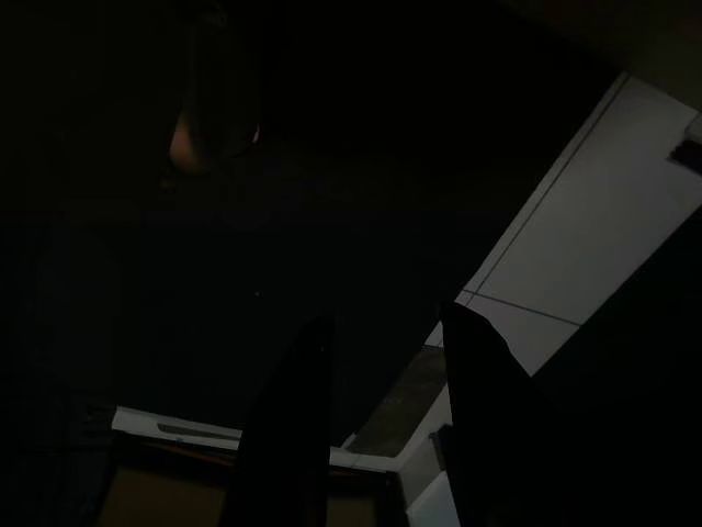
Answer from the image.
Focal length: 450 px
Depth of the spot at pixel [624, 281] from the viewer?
71.0 cm
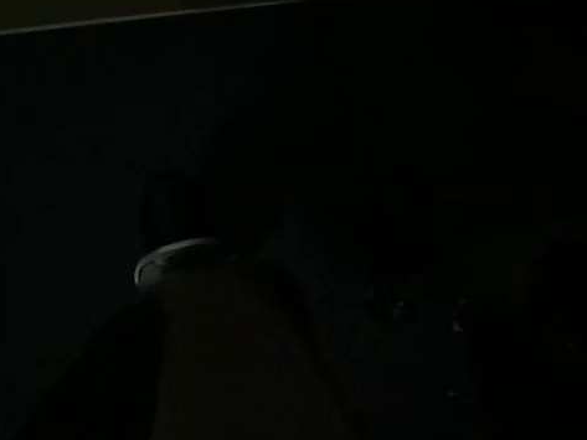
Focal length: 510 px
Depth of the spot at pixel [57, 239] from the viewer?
59.9 cm
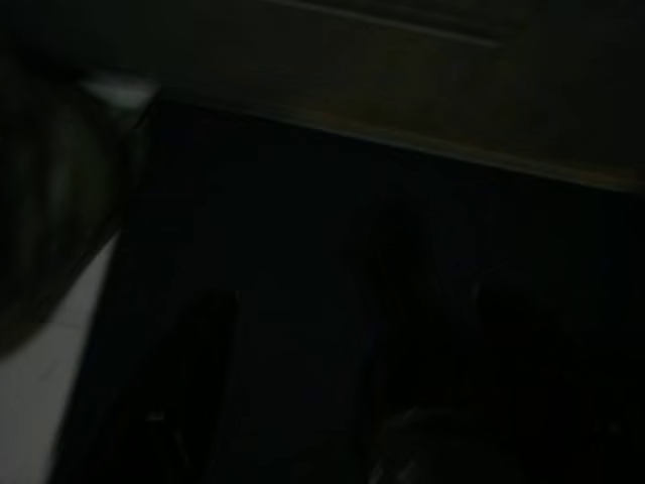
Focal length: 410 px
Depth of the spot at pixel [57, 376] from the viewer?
62.3 cm
